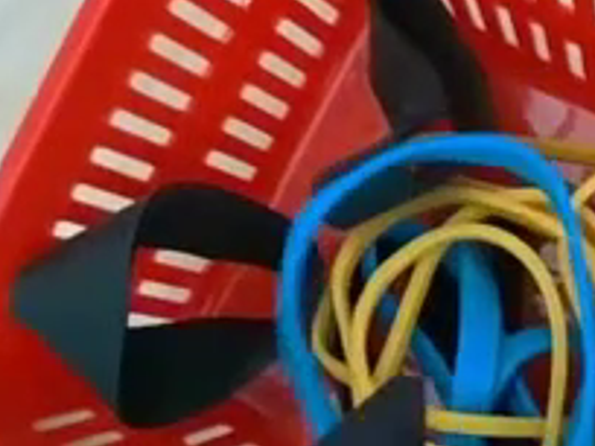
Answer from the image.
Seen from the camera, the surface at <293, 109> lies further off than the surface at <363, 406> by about ten centimetres.
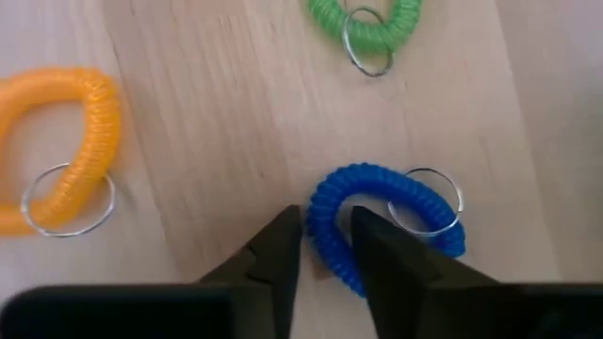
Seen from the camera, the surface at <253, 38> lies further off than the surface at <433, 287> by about four centimetres.
